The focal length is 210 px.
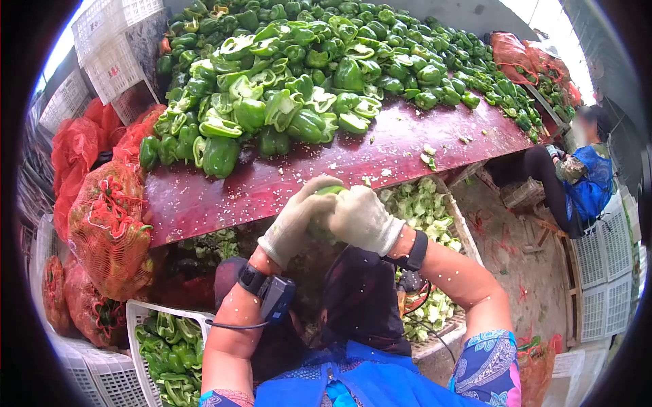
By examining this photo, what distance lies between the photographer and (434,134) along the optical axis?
0.63 m

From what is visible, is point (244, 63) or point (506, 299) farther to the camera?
point (244, 63)

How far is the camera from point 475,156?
613 mm

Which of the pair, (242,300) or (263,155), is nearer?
(242,300)

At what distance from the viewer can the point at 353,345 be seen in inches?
13.43

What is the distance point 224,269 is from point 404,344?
16.14 inches

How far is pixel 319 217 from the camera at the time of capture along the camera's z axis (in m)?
0.30

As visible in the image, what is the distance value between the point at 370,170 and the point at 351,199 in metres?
0.26

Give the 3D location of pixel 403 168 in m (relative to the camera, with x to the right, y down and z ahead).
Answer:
(0.183, -0.084, 0.551)

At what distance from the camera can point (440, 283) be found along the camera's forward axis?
0.27 metres

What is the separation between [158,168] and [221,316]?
1.762 ft

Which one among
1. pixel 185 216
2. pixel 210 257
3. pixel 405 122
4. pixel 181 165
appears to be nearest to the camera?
pixel 185 216

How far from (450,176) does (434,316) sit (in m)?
0.66

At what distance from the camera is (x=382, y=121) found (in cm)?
63.3

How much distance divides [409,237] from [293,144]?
39.6 cm

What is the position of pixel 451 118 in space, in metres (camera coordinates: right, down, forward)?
(0.455, -0.317, 0.693)

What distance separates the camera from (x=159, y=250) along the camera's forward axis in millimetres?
520

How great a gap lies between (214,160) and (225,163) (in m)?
0.03

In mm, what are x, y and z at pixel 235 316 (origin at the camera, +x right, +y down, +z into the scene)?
(-150, 174, 248)

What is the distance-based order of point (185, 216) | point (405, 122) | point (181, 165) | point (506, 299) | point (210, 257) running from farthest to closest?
point (210, 257), point (405, 122), point (181, 165), point (185, 216), point (506, 299)

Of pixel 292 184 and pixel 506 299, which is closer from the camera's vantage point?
pixel 506 299

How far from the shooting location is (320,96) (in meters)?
0.55

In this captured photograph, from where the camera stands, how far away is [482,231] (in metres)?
0.86
